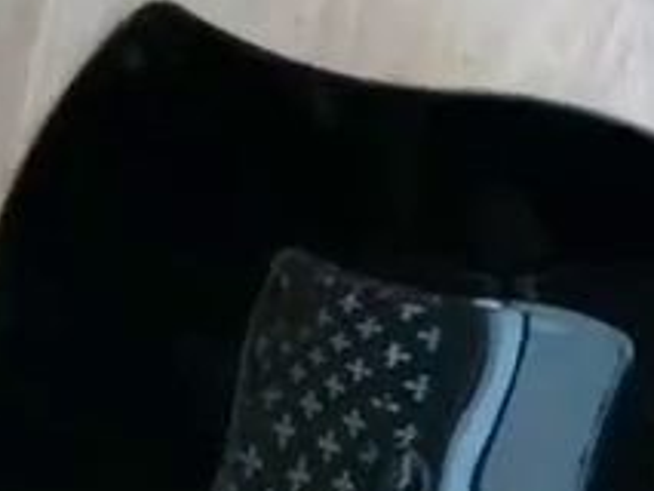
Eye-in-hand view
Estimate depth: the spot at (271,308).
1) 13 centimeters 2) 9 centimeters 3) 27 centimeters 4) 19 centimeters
1)
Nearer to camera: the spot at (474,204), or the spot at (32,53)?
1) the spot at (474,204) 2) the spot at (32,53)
1)
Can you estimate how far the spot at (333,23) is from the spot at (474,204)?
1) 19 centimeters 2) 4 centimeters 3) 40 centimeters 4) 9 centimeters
2)
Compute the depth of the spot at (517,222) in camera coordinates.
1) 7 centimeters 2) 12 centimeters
2)
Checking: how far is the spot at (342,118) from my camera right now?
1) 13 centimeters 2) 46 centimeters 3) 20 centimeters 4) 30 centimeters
1)
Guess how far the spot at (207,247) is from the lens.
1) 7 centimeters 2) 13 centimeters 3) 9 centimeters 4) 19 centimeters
2)
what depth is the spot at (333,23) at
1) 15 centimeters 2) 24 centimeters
1)
